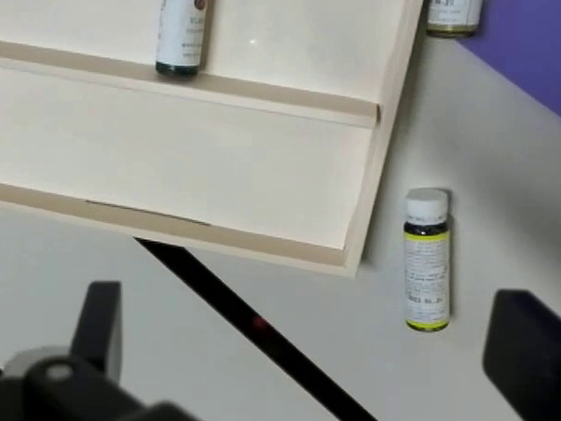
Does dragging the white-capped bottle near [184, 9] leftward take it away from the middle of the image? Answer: yes
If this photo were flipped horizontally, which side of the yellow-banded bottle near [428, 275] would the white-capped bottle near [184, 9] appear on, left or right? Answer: right
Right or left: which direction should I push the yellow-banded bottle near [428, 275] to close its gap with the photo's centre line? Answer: left
